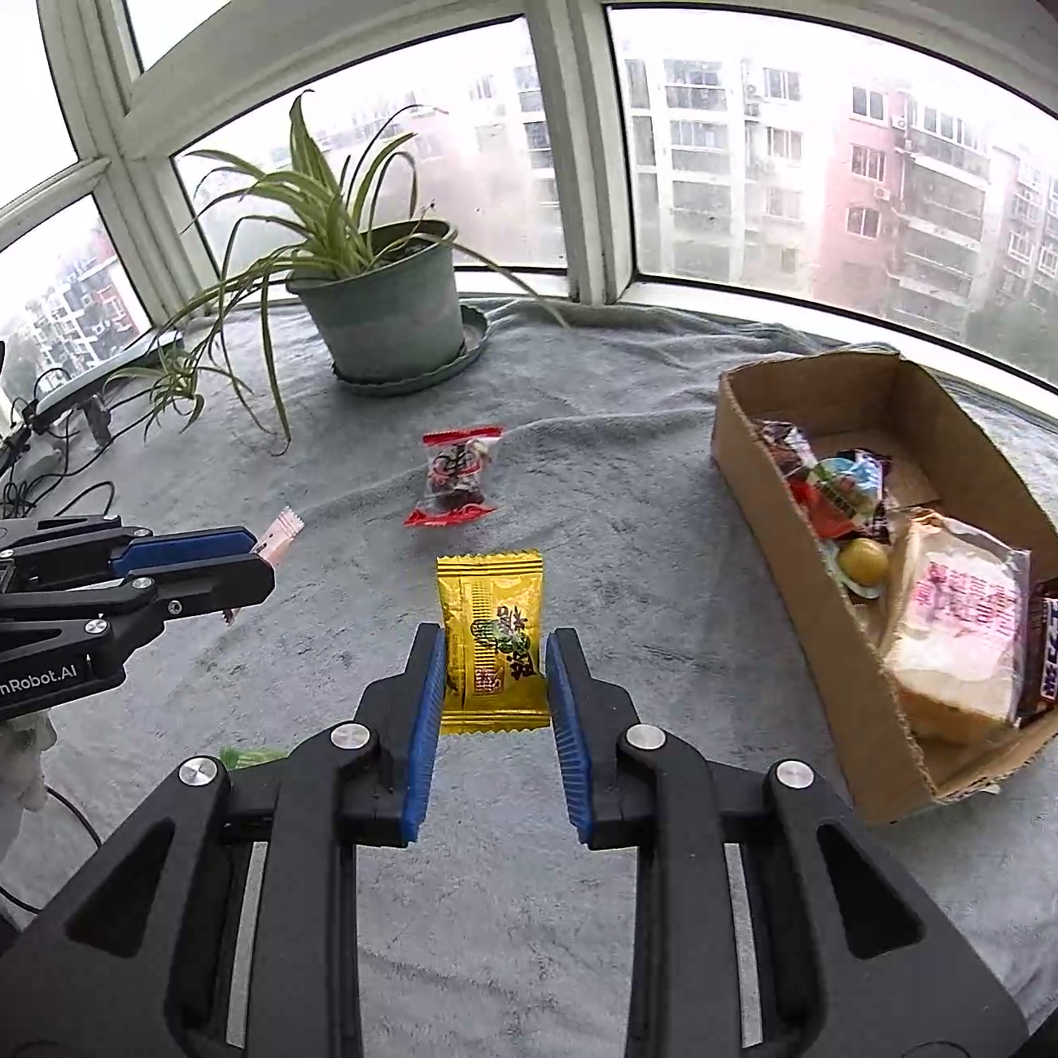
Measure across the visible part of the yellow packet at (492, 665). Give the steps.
Physical size: about 4.3 cm
Edges: (487, 556), (495, 730)
Apparent size = sqrt((495 - 487)^2 + (730 - 556)^2) = 174 px
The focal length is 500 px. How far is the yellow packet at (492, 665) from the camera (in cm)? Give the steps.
Distance = focal length * physical size / apparent size = 500 * 4.3 / 174 = 12.4 cm
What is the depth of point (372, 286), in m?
0.33
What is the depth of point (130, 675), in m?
0.26
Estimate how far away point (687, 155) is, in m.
0.33
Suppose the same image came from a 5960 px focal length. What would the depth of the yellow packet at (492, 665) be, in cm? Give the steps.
Distance = focal length * physical size / apparent size = 5960 * 4.3 / 174 = 147.3 cm
